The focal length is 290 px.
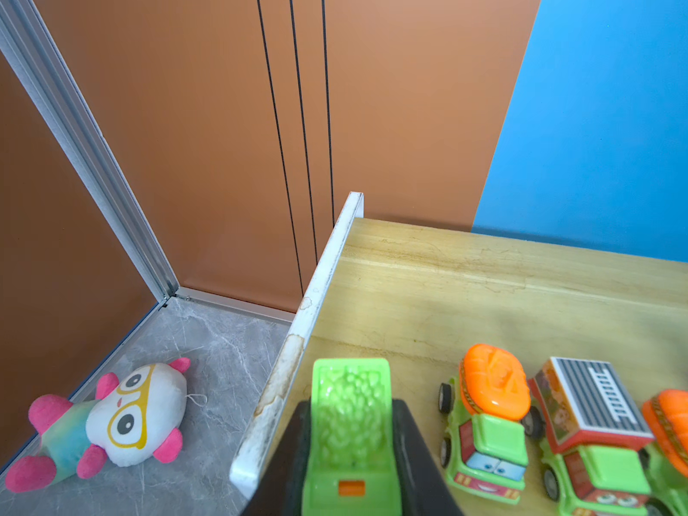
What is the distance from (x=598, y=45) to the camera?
0.822 feet

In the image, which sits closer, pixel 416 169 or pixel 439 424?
pixel 439 424

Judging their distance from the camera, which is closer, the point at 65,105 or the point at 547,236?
the point at 547,236

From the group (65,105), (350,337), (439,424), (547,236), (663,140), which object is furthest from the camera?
(65,105)

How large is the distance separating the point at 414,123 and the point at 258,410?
32.0 cm

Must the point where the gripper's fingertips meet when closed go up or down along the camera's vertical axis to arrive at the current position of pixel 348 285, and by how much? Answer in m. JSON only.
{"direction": "up", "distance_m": 0.030}

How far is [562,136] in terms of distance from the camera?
30.1 centimetres

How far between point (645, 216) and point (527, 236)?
4.73 inches

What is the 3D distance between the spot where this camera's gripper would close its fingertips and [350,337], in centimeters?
8.2

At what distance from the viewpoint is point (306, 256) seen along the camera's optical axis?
1.730ft

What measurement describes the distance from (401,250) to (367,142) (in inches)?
7.34

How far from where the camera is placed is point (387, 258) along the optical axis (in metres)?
0.23

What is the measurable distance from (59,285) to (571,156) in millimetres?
757

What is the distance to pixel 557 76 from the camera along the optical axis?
27.2cm

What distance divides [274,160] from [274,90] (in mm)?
88

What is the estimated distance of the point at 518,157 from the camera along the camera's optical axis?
326 millimetres

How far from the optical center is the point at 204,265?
0.63 meters

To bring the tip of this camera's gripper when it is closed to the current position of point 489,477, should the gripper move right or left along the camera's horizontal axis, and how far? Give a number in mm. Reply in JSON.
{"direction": "right", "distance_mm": 53}

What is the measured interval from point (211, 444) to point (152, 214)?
15.86 inches

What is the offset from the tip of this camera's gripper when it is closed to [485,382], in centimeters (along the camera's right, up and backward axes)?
(5.5, 0.1, -2.4)

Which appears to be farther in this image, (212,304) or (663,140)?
(212,304)

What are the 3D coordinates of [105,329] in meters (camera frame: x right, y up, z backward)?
(-0.462, -0.128, -0.578)

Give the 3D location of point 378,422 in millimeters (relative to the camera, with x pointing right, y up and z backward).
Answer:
(10, -46, -87)

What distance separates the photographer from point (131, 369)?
533 mm

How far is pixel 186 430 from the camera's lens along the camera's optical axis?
1.502ft

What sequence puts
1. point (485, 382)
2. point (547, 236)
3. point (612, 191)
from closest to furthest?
point (485, 382) → point (612, 191) → point (547, 236)

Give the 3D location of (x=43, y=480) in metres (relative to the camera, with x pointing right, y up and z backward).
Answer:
(-0.375, -0.259, -0.379)
